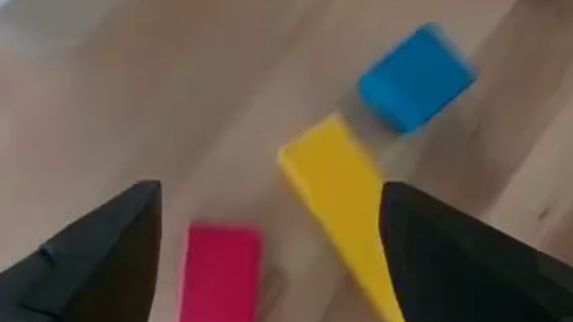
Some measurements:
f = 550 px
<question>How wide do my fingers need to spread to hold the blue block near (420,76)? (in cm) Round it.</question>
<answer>4cm</answer>
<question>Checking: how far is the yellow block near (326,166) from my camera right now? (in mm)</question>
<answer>221mm</answer>
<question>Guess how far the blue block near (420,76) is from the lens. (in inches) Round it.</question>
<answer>8in</answer>
